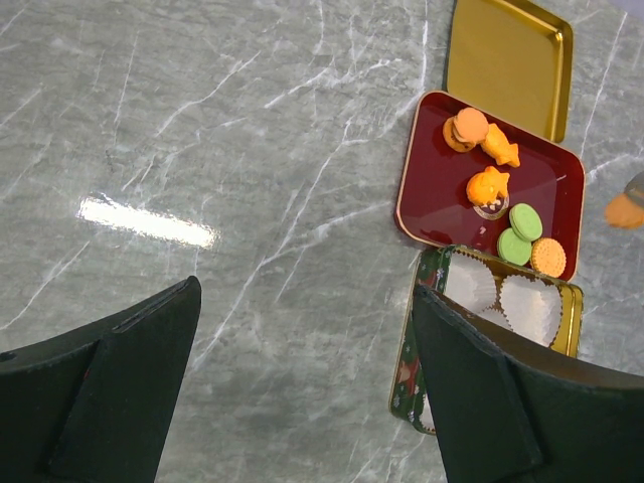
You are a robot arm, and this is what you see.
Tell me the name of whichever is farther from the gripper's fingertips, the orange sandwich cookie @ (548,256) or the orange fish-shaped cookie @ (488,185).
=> orange sandwich cookie
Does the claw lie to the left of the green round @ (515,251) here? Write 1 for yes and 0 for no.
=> 1
